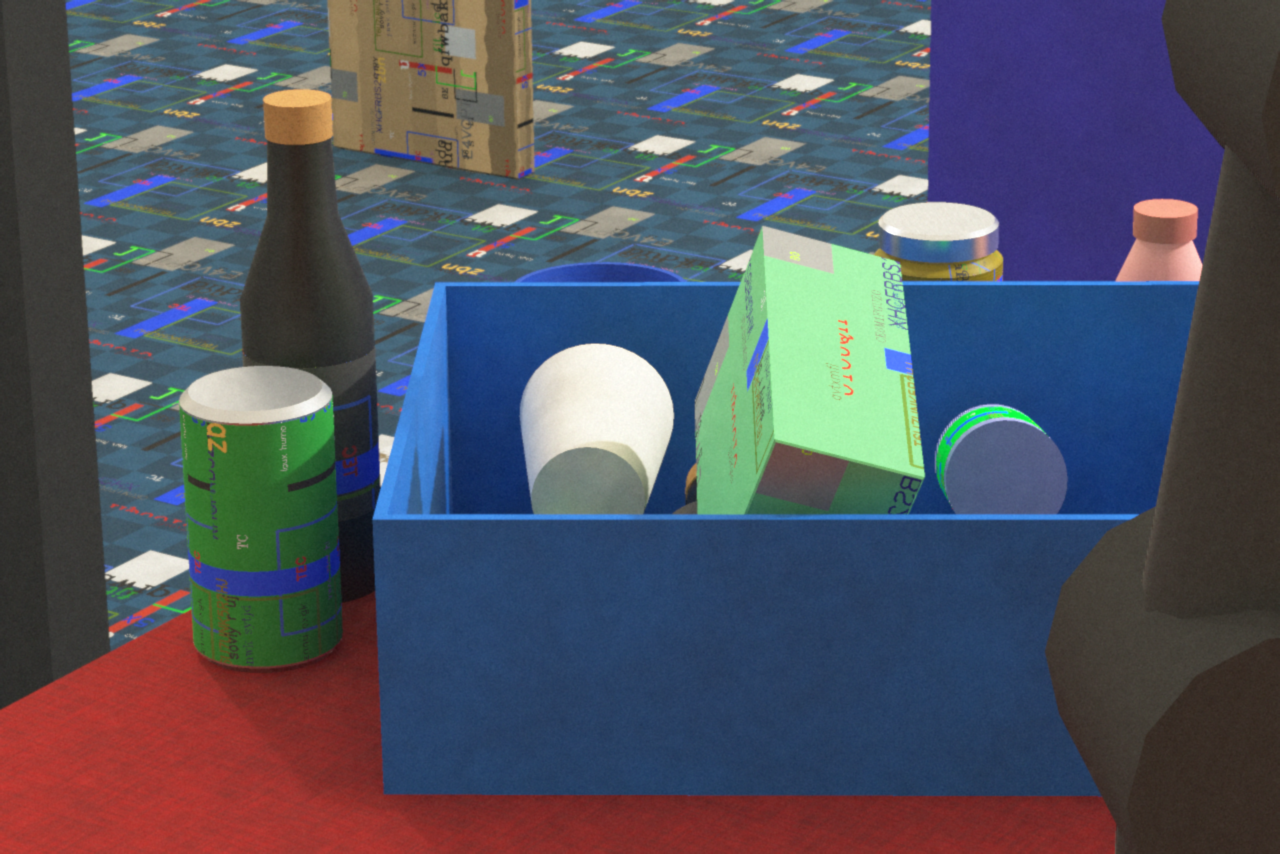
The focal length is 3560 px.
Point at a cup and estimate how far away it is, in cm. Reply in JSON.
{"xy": [594, 432], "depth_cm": 157.7}
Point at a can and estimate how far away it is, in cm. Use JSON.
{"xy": [261, 518], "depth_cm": 152.7}
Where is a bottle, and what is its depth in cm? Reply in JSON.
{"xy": [999, 464], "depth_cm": 154.3}
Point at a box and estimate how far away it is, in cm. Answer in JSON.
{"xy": [810, 388], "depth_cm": 143.1}
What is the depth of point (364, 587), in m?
1.634
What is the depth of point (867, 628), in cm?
141.0
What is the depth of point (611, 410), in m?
1.598
